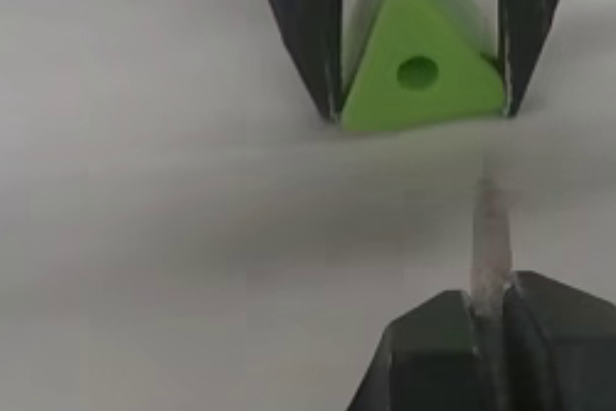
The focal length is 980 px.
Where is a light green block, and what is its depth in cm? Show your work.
Position in the image: (417, 38)
Edges: (348, 28), (486, 28)
Size in pixels = 486 − 348 = 138 px
True size ≈ 2.6 cm
Depth = focal length × true size / size in pixels = 980 × 2.6 / 138 = 18.5 cm
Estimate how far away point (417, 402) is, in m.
0.07
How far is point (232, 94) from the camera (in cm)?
20.3
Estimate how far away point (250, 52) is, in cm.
21.4
